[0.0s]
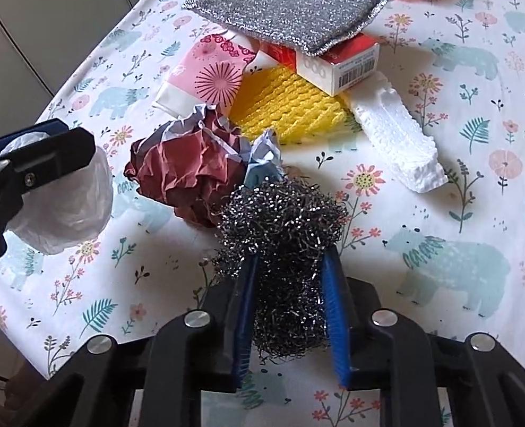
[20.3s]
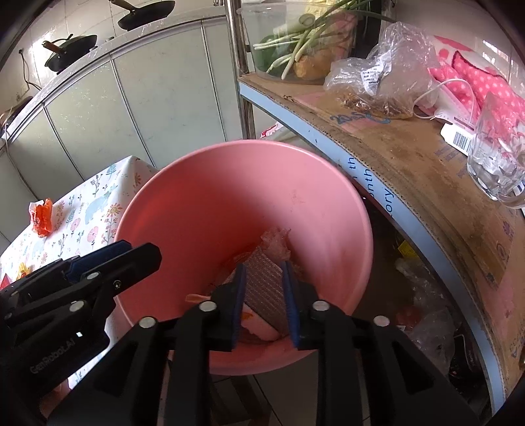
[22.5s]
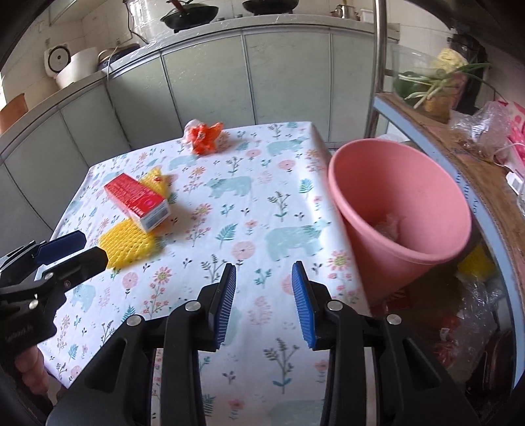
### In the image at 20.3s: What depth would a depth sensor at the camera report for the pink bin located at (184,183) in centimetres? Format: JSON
{"result_cm": 22.0}

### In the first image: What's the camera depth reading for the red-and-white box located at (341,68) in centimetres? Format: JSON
{"result_cm": 16.7}

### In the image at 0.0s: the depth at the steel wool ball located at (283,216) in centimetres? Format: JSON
{"result_cm": 12.0}

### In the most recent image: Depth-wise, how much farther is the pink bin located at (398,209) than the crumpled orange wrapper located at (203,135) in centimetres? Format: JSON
{"result_cm": 5.2}

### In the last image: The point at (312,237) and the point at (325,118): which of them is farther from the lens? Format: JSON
{"result": "point at (325,118)"}

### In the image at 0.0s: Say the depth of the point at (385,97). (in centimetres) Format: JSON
{"result_cm": 17.3}

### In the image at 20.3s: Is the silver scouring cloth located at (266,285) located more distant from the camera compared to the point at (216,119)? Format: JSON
{"result": false}

